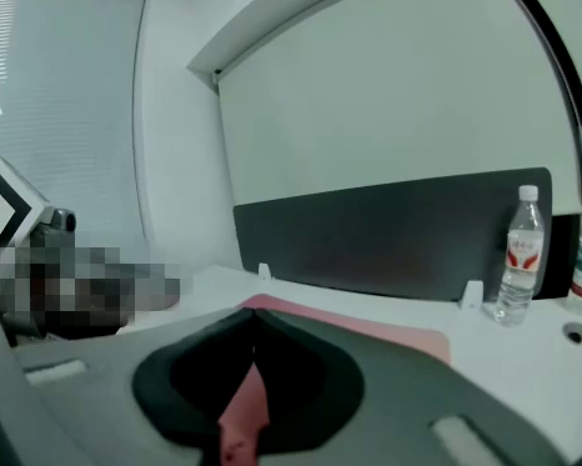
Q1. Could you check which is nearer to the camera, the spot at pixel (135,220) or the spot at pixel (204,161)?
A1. the spot at pixel (135,220)

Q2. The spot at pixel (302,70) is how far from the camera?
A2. approximately 54.6 centimetres

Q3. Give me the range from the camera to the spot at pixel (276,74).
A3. approximately 59.7 centimetres

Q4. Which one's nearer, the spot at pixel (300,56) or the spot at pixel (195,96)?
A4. the spot at pixel (300,56)

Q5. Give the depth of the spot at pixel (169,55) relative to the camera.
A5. approximately 56.0 centimetres

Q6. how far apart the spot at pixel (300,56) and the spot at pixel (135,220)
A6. approximately 87.6 centimetres

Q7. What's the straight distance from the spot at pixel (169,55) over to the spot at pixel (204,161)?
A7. approximately 59.4 centimetres

